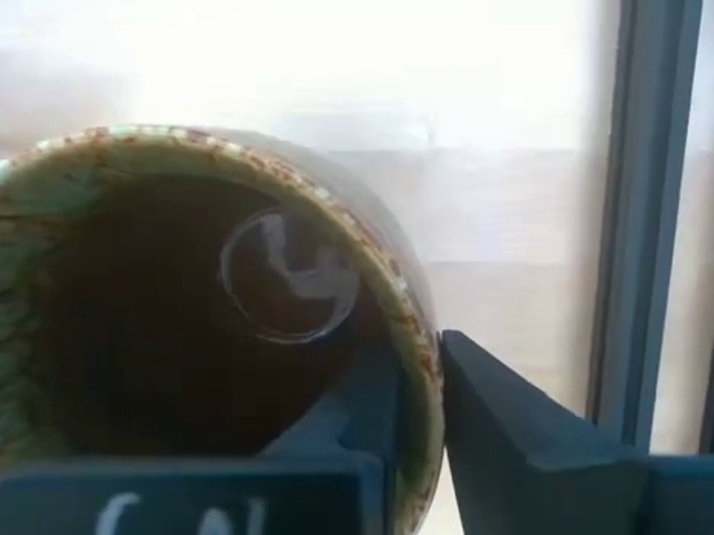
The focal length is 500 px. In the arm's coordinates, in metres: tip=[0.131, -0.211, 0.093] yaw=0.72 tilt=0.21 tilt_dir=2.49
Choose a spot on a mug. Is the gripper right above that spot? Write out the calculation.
Mug: pixel (152, 276)
Spot straight below the gripper: (429, 361)
Error right in the picture ≈ -0.078 m
Error up in the picture ≈ 0.013 m
Picture right, in the arm's axes = (cos(yaw), sin(yaw)) = (cos(0.72), sin(0.72)) = (0.752, 0.659)
Picture up, in the arm's axes = (-sin(yaw), cos(yaw)) = (-0.659, 0.752)
Move = error right · picture right + error up · picture up = -0.078 · (0.752, 0.659) + 0.013 · (-0.659, 0.752) = (-0.067, -0.042) m
Target = tip + move = (0.131, -0.211) + (-0.067, -0.042) = (0.064, -0.253) m
Distance to move = √((-0.067)² + (-0.042)²) = 0.079 m
Lined up (within 0.02 m)? 0.079 ≥ 0.02, so no
